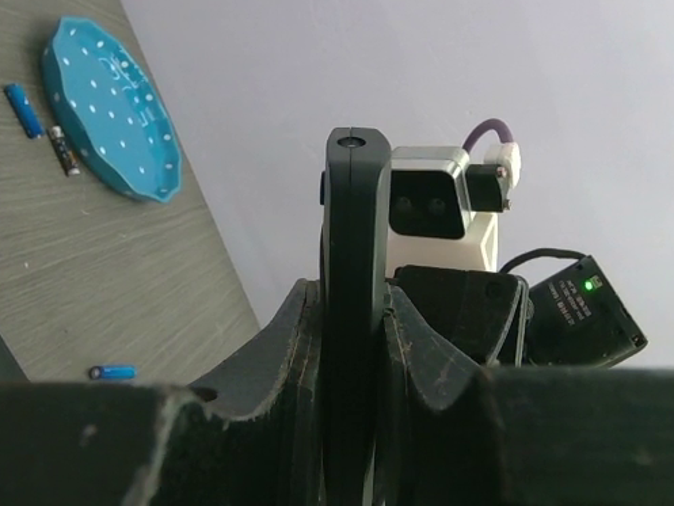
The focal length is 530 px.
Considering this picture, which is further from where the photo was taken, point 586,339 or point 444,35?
point 444,35

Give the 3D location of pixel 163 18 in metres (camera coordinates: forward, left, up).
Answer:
(0.735, 0.241, 0.326)

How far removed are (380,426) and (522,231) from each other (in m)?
0.69

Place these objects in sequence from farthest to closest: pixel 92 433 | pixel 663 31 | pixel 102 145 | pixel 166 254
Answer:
1. pixel 663 31
2. pixel 166 254
3. pixel 102 145
4. pixel 92 433

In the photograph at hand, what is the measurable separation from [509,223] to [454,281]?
0.55m

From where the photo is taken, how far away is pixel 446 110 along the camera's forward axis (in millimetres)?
723

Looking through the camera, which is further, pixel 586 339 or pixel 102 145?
pixel 102 145

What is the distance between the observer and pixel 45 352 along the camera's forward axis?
35.9cm

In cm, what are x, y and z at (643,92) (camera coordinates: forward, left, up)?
(69.7, -42.1, 21.9)

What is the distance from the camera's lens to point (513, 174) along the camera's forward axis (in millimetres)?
257

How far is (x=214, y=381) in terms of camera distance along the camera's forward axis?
0.257ft

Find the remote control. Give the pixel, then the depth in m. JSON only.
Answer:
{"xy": [354, 215], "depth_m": 0.094}

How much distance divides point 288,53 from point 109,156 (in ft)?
1.06

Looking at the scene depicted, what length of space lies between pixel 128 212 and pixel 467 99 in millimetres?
462

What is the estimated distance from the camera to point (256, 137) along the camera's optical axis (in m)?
0.75

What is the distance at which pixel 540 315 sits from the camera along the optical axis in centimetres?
28.6

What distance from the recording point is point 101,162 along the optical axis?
473 millimetres

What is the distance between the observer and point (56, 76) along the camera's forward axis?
45.1 cm

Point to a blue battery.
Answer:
(109, 373)
